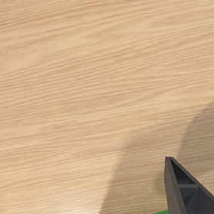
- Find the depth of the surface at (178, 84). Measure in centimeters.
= 22.3
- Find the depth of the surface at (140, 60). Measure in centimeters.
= 21.8
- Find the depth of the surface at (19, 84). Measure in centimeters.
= 23.7
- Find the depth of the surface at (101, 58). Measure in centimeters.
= 22.1
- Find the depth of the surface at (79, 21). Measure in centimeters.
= 21.2
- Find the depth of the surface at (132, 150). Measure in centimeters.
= 25.2
